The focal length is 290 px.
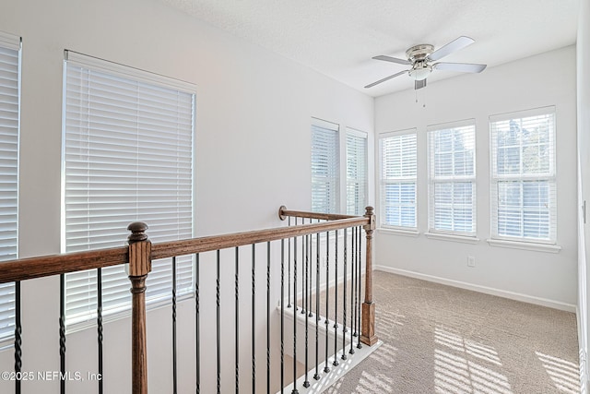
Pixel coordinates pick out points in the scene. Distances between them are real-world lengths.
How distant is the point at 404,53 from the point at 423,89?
107 cm

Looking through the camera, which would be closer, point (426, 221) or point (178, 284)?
point (178, 284)

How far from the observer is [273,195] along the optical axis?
3.09 meters

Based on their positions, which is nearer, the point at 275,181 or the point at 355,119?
the point at 275,181

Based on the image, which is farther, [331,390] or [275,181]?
[275,181]

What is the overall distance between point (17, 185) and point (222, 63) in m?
1.80

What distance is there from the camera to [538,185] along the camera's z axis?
10.3 ft

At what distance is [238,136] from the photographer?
109 inches

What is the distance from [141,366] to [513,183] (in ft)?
12.7

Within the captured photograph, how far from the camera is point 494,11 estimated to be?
2.37 m

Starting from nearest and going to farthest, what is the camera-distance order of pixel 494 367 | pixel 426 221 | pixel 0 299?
1. pixel 0 299
2. pixel 494 367
3. pixel 426 221

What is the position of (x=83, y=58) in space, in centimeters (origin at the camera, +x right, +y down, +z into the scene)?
(-140, -92, 193)

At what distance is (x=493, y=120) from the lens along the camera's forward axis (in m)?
3.42

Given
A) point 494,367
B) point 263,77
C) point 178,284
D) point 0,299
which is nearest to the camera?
point 0,299

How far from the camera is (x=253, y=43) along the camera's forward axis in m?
2.91

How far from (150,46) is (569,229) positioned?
420cm

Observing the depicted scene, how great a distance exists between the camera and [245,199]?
283 cm

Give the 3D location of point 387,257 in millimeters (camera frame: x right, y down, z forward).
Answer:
(1406, 923, 4430)

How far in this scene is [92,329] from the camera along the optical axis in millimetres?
1969

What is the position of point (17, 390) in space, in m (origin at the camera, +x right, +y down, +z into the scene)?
(-0.85, 0.59, 0.89)

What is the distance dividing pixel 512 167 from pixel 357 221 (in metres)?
2.38

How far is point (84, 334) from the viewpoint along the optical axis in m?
1.94

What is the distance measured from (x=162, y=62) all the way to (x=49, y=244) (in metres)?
1.53
